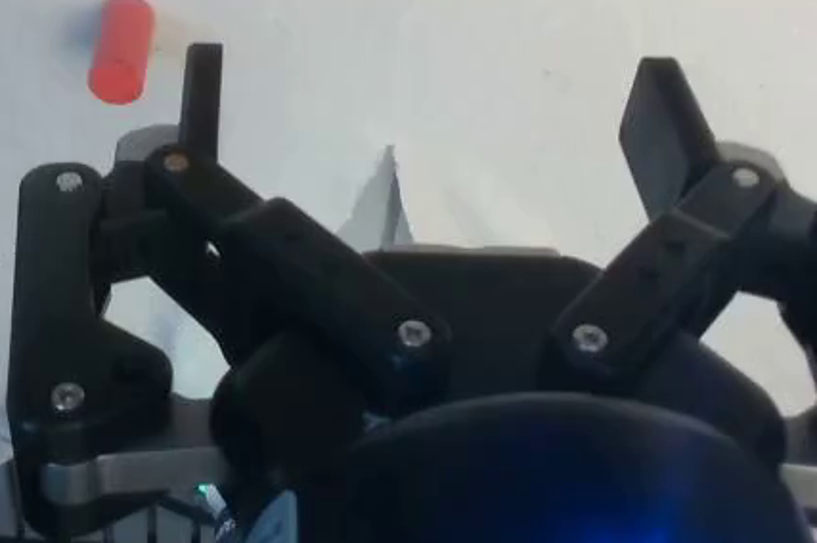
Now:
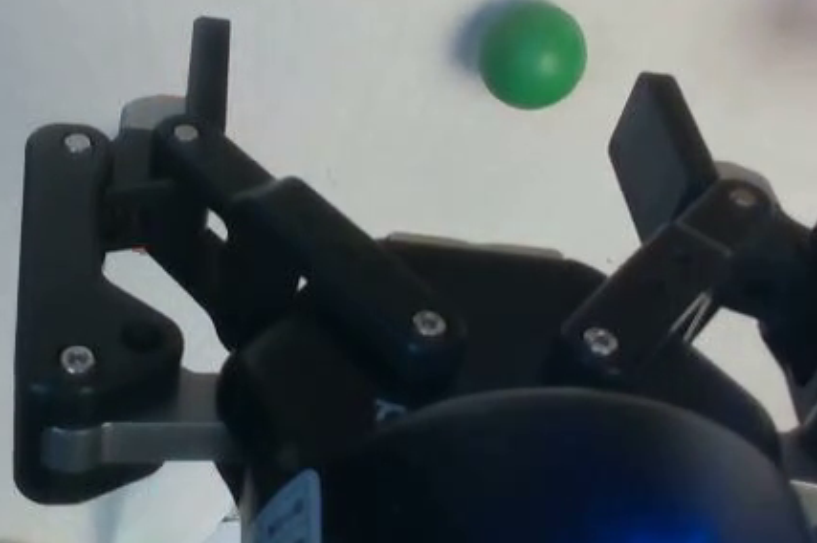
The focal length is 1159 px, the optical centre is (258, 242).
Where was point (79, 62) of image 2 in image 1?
out of view
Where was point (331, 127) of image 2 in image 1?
out of view
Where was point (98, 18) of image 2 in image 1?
out of view
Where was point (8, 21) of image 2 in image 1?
out of view
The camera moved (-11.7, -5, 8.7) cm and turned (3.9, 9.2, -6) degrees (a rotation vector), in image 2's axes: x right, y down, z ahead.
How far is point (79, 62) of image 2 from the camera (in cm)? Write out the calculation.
Same point in image 1: out of view, so can't triangulate
Depth: about 51.4 cm
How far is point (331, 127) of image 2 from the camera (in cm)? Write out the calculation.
Same point in image 1: out of view, so can't triangulate
Depth: about 53.6 cm
